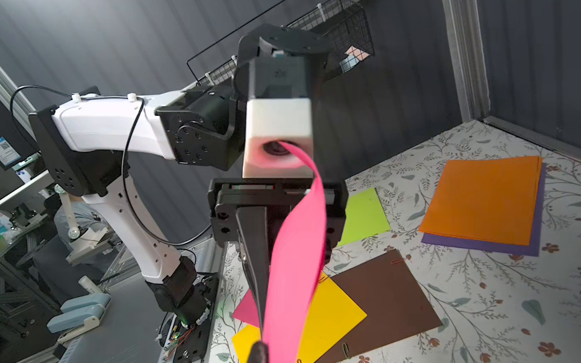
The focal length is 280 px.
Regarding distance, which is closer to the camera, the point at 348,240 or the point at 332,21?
the point at 348,240

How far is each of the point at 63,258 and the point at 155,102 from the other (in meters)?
1.583

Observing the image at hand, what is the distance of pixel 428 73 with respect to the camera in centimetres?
74.2

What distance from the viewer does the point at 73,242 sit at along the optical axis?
4.200 feet

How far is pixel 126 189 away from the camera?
43.9 centimetres

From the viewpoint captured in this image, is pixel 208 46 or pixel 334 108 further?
pixel 334 108

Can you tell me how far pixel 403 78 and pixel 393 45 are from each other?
0.258 feet

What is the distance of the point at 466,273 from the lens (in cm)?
42.5

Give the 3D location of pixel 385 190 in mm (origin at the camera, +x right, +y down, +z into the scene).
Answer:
(214, 21, 667)

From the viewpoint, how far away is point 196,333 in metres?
0.552

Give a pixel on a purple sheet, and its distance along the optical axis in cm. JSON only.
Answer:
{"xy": [480, 245], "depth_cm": 45.1}

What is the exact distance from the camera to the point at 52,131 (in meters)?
0.352

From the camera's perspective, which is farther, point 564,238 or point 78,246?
point 78,246

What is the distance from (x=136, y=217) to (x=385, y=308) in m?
0.419

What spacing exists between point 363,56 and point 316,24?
0.155 m

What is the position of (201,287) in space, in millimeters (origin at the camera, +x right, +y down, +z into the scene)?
(-215, 239, 660)

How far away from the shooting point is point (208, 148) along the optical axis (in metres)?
0.283

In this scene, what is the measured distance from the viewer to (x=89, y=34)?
63.6 centimetres
